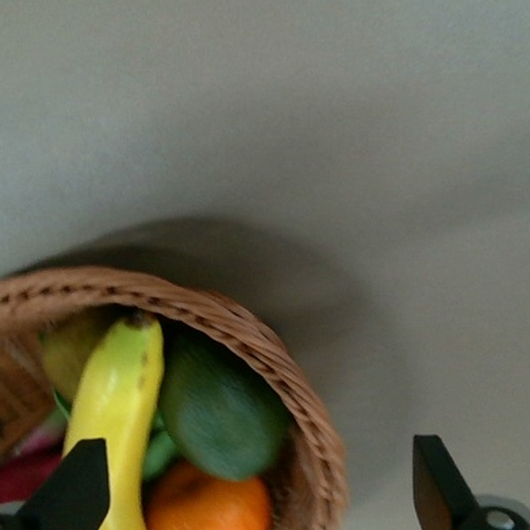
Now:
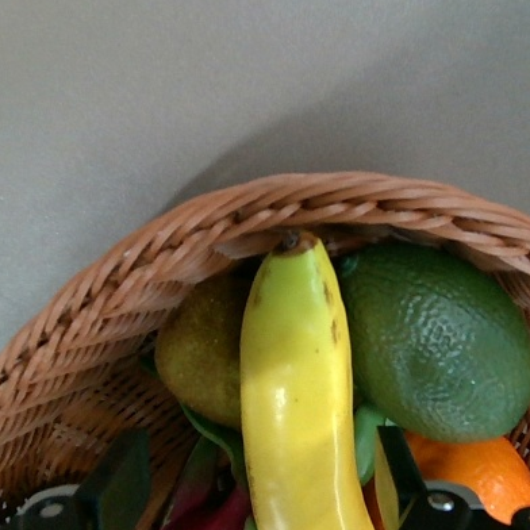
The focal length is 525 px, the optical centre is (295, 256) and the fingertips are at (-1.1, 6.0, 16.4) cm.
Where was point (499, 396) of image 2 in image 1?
[242, 457]
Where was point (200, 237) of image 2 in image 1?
[88, 292]
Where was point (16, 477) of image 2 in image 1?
out of view
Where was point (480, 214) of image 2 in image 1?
[258, 348]
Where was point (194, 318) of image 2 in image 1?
[73, 333]
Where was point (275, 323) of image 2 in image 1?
[106, 366]
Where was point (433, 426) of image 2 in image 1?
[198, 459]
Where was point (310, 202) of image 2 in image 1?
[159, 300]
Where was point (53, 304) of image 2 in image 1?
out of view
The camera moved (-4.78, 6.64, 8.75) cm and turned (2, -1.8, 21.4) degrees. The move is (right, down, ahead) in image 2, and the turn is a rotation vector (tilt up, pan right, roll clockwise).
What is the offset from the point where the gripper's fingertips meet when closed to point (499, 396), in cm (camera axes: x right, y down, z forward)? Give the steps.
Same point in image 1: (242, 457)
Lens distortion: small
With the camera's turn undone = (242, 457) rotated by (-2, 1.8, -21.4) degrees = (339, 480)
Parallax in x = 339 - 499 = -160 px
Pixels from centre = 339 - 295 = 44 px
Depth = (focal length · move right - pixels from centre · move ahead) / parallax = (525 · (-4.78) - 44 · 8.75) / (-160) = (-2509.5 - 385) / (-160) = -2894.5 / (-160) = 18.1 cm
Right of the camera = (x - centre x) · depth / focal length = (499 - 295) · 18.1 / 525 = 7.0 cm
Down from the camera = (y - centre y) · depth / focal length = (396 - 256) · 18.1 / 525 = 4.8 cm
Offset = (right, down, depth) - fingertips = (7.0, 4.8, 18.1) - (-1.1, 6.0, 16.4) = (8.1, -1.2, 1.7) cm
If I closed now, would that point be between the fingertips? no
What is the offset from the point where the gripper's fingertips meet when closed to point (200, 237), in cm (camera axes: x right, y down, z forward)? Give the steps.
Same point in image 1: (88, 292)
Lens distortion: small
With the camera's turn undone = (88, 292) rotated by (-2, 1.8, -21.4) degrees = (136, 379)
Parallax in y = 379 - 237 = 142 px
Pixels from centre = 379 - 256 = 123 px
Depth = (focal length · move down - pixels from centre · move ahead) / parallax = (525 · 6.64 - 123 · 8.75) / 142 = (3486 - 1076.25) / 142 = 2409.75 / 142 = 17.0 cm
Right of the camera = (x - centre x) · depth / focal length = (200 - 295) · 17.0 / 525 = -3.1 cm
Down from the camera = (y - centre y) · depth / focal length = (237 - 256) · 17.0 / 525 = -0.6 cm
Offset = (right, down, depth) - fingertips = (-3.1, -0.6, 17.0) - (-1.1, 6.0, 16.4) = (-2.0, -6.6, 0.6) cm
If I closed now, would that point be between the fingertips? no
